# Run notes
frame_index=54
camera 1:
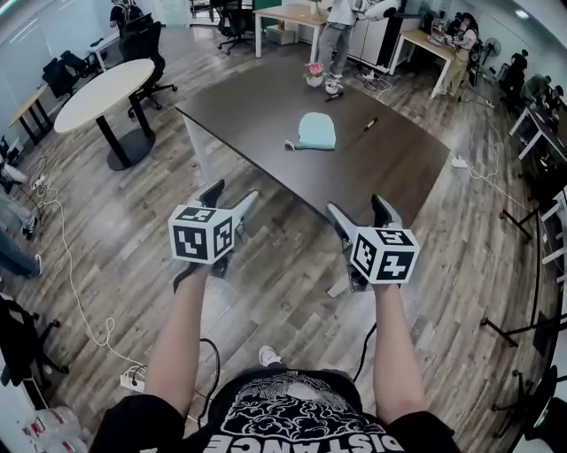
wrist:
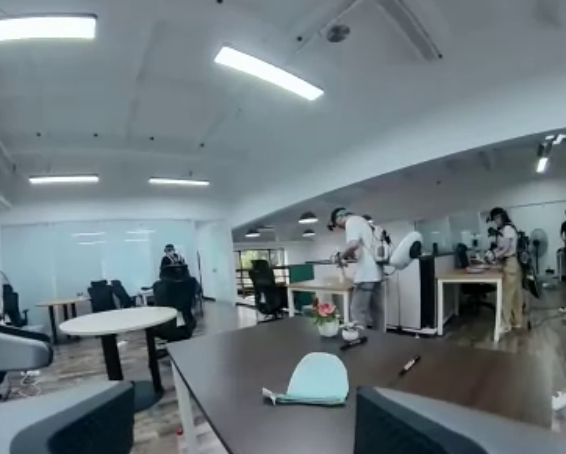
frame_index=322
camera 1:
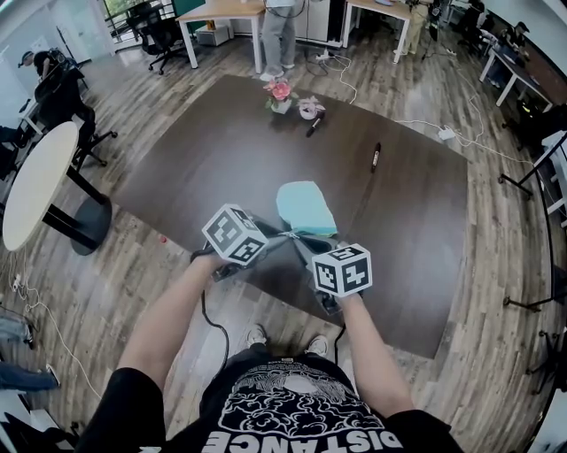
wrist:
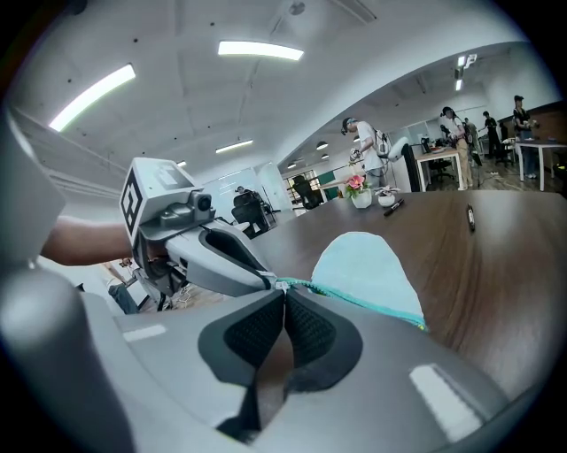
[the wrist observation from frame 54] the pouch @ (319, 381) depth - 0.52 metres
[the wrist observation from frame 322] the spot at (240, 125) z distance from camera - 3.72 metres
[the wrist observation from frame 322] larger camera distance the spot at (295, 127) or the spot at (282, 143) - the spot at (282, 143)
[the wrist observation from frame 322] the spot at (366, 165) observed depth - 1.59 metres
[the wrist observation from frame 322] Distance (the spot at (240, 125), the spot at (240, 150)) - 1.06 metres
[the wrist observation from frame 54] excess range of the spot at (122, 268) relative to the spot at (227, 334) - 3.14 metres
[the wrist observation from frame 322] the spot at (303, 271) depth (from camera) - 0.30 metres
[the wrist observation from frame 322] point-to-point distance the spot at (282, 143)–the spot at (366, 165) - 3.67 metres
